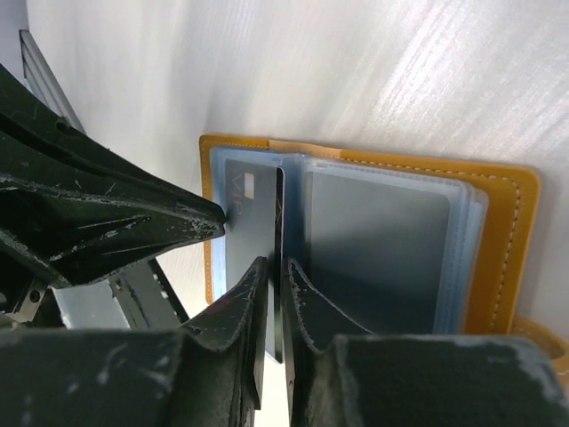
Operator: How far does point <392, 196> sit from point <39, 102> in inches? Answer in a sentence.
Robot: They're about 5.7 inches apart.
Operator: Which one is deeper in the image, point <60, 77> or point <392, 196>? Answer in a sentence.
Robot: I think point <60, 77>.
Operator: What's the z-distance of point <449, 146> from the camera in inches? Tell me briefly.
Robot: Depth: 3.9 inches.
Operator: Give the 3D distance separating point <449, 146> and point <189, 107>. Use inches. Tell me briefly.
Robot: About 6.0 inches apart.
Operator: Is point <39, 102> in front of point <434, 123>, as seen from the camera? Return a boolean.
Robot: False
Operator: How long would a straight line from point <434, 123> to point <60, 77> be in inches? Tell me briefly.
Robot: Straight line: 18.1 inches.
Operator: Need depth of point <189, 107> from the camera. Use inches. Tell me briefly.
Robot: Roughly 8.0 inches.
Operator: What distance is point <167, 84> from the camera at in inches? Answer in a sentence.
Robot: It's roughly 8.6 inches from the lens.
